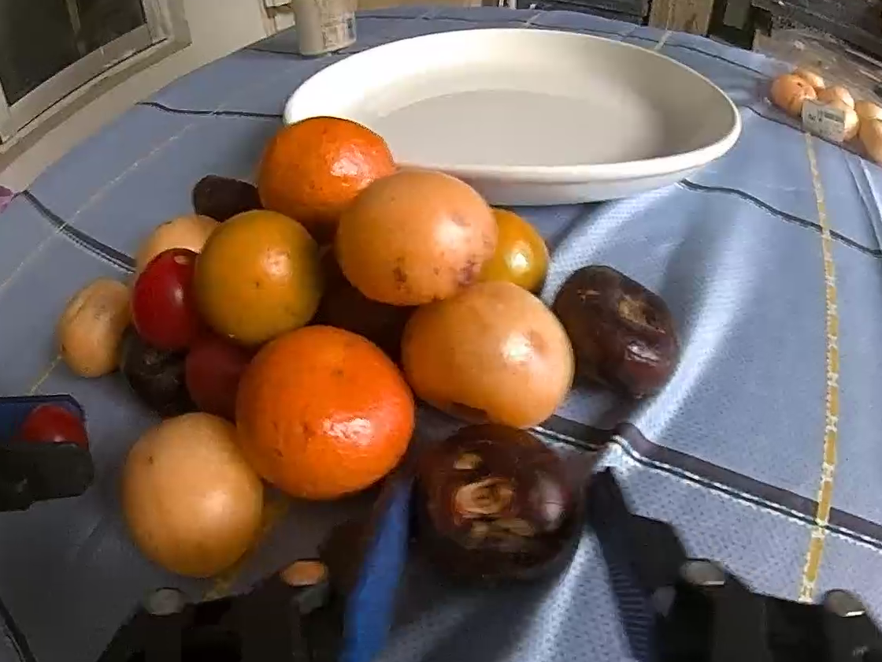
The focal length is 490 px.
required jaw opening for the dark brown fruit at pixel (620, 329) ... 4 centimetres.
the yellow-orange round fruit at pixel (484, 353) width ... 4 centimetres.
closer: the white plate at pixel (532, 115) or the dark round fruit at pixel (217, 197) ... The dark round fruit.
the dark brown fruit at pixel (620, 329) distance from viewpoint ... 13 centimetres.
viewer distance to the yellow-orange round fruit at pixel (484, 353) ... 11 centimetres.
